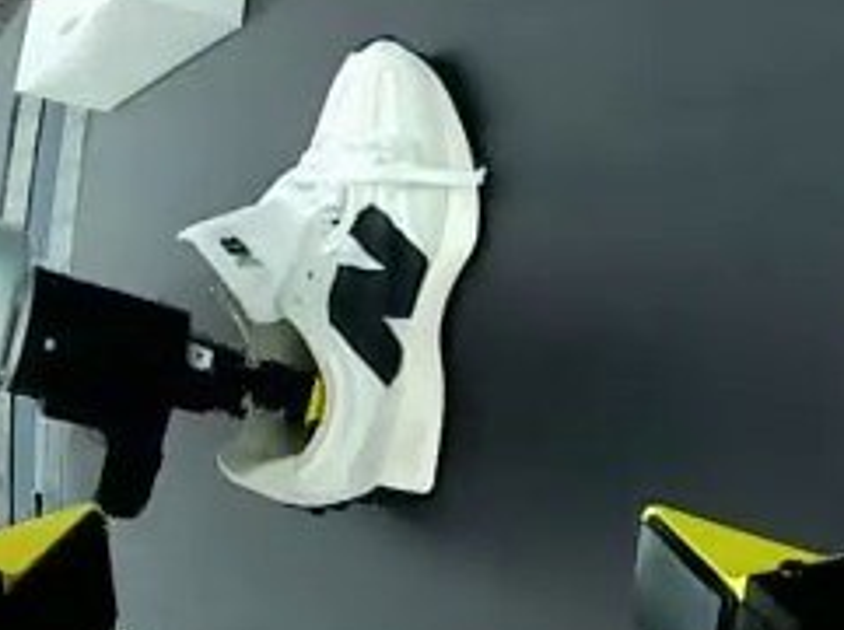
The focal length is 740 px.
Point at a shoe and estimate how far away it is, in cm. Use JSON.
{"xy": [337, 274], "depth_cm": 40.2}
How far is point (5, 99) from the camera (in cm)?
170.3
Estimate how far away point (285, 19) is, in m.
0.638
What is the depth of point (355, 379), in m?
0.398
